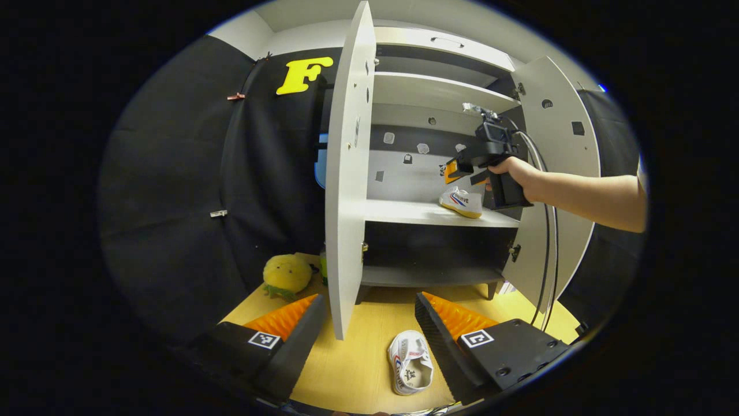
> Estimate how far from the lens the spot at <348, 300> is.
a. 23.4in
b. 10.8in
b.
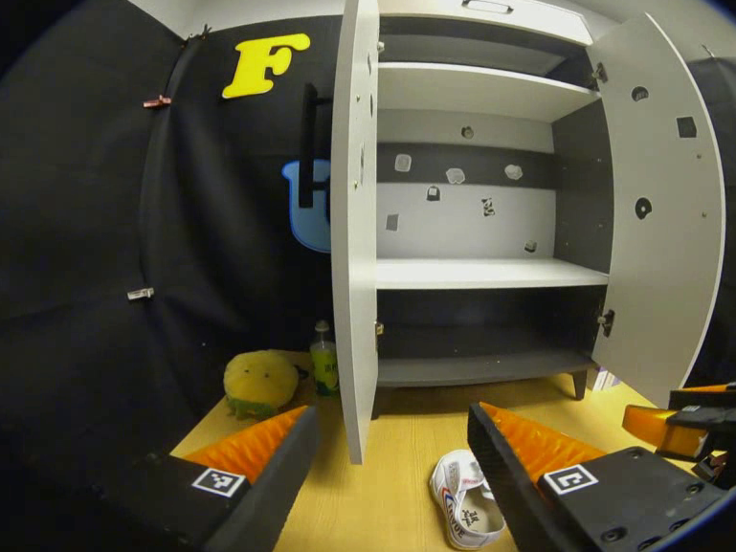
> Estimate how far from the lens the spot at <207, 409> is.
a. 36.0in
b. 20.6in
a.
